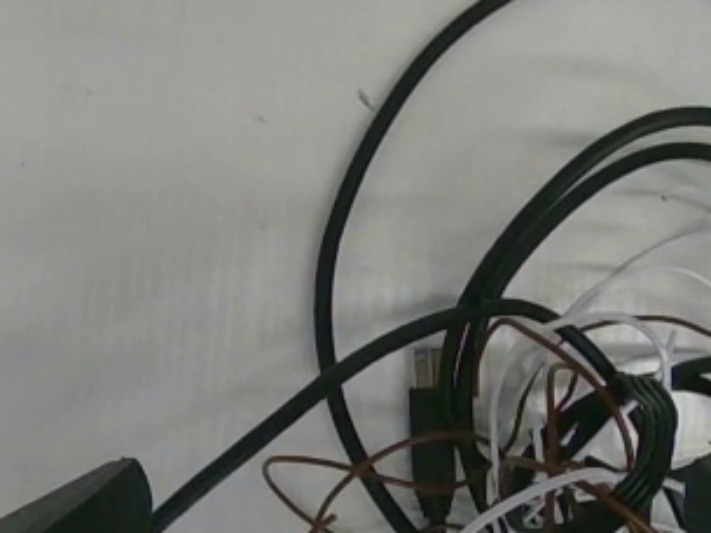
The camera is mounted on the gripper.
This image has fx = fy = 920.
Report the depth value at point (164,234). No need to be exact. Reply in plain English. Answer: Along the camera's viewing axis, point (164,234) is 288 mm out.
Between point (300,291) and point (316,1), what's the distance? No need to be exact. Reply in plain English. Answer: The straight-line distance between point (300,291) and point (316,1) is 90 mm.
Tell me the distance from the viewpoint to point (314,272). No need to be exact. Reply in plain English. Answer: The distance between the lens and point (314,272) is 290 mm.
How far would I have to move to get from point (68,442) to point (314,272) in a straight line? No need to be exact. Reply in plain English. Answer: The distance of point (68,442) from point (314,272) is about 91 mm.
